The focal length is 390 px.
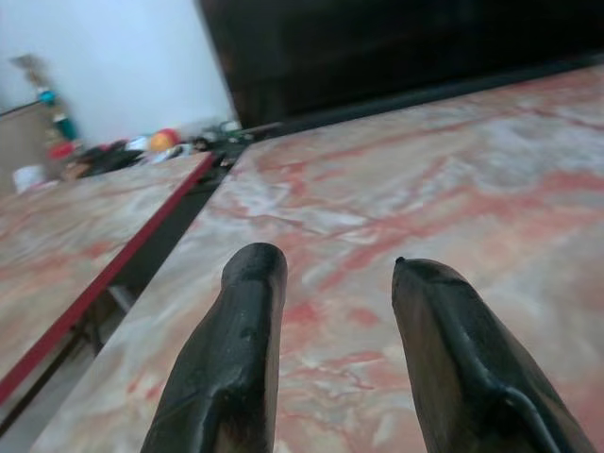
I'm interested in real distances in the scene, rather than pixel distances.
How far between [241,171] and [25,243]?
1.359 ft

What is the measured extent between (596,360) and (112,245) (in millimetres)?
581

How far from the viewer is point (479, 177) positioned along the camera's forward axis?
441 mm

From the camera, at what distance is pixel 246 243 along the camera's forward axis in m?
0.464

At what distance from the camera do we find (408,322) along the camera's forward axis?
91 mm

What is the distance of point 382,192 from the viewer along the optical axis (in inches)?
18.77

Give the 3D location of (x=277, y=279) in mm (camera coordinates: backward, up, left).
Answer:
(-89, -12, 5)

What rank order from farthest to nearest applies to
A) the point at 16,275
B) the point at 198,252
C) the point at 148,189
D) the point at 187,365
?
the point at 148,189 > the point at 16,275 > the point at 198,252 > the point at 187,365

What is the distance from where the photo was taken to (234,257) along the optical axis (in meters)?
0.102

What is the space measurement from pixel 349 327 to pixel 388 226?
0.143 metres

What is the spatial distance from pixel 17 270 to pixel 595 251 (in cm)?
74.3

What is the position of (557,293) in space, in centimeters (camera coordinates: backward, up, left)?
(-27.5, -4.9, -18.7)

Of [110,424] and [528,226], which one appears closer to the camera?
[110,424]

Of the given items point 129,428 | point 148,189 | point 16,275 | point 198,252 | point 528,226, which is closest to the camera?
point 129,428

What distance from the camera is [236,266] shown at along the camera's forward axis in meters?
0.092

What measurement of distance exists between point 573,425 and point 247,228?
45.4cm

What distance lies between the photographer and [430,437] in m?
0.076

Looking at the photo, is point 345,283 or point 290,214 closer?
point 345,283

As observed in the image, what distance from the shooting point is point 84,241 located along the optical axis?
24.49 inches

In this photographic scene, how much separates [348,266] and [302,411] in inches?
5.97

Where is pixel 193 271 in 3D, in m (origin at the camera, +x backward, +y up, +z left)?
(-0.444, -0.052, 0.125)

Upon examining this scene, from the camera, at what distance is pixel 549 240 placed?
0.323 m

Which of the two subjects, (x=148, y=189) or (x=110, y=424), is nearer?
(x=110, y=424)
